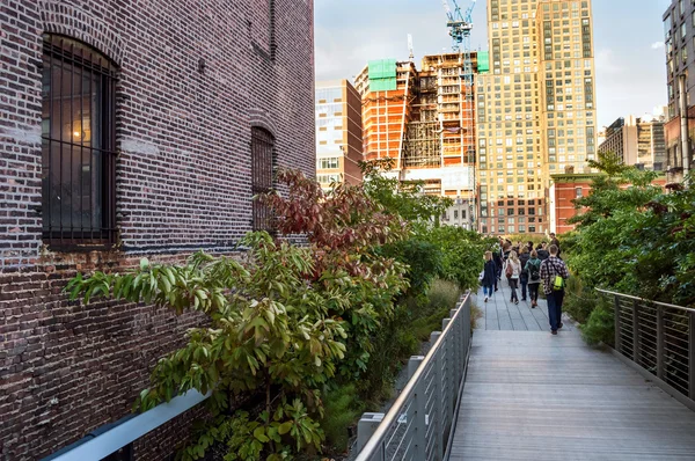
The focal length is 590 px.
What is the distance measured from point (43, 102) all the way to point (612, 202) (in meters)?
15.5

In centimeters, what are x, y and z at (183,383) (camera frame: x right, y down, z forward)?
(-152, 143, 547)

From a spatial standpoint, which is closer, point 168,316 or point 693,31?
point 168,316

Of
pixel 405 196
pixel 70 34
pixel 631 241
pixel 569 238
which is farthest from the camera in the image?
pixel 569 238

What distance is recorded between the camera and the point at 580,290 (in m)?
15.2

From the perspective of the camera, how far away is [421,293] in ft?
41.9

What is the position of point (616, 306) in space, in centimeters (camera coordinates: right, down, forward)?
(460, 130, 1006)

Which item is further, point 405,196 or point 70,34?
point 405,196

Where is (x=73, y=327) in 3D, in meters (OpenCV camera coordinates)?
(-2.84, 1.00, 6.10)

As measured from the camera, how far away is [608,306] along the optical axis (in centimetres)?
1111

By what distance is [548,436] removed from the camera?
605 centimetres

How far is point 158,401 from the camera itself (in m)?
6.02

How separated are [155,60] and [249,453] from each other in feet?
17.0

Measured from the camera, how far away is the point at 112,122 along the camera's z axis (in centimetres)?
719

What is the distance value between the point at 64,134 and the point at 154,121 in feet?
5.23

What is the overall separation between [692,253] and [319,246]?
460 centimetres

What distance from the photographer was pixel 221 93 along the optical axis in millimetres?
9742

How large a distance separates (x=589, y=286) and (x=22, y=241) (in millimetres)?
13166

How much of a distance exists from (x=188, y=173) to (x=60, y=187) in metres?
2.45

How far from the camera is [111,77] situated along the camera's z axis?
7.17m

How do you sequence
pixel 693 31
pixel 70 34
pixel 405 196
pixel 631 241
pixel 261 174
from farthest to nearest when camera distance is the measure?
1. pixel 693 31
2. pixel 405 196
3. pixel 261 174
4. pixel 631 241
5. pixel 70 34

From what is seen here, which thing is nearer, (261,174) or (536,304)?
(261,174)

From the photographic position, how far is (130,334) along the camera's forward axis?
7.05m
